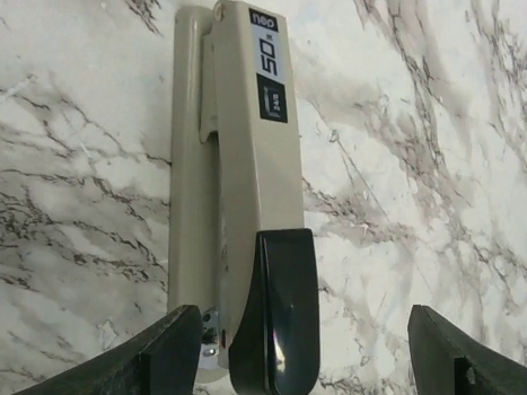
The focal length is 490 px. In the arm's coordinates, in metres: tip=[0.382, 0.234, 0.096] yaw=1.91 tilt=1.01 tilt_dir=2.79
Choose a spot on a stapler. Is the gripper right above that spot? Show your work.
Stapler: at (243, 273)
Where the gripper would land: (252, 300)
Gap right in the picture: about 0.001 m
Gap up in the picture: about 0.008 m
Picture right, in the arm's axes = (cos(yaw), sin(yaw)) = (cos(1.91), sin(1.91)) = (-0.333, 0.943)
Picture up, in the arm's axes = (-sin(yaw), cos(yaw)) = (-0.943, -0.333)
Move = gap right * picture right + gap up * picture up = 0.001 * (-0.333, 0.943) + 0.008 * (-0.943, -0.333) = (-0.008, -0.002) m
Target = tip + move = (0.382, 0.234) + (-0.008, -0.002) = (0.374, 0.232) m
Length of the move = sqrt((-0.008)^2 + (-0.002)^2) = 0.008 m
Lined up (within 0.02 m)? 0.008 < 0.02, so yes
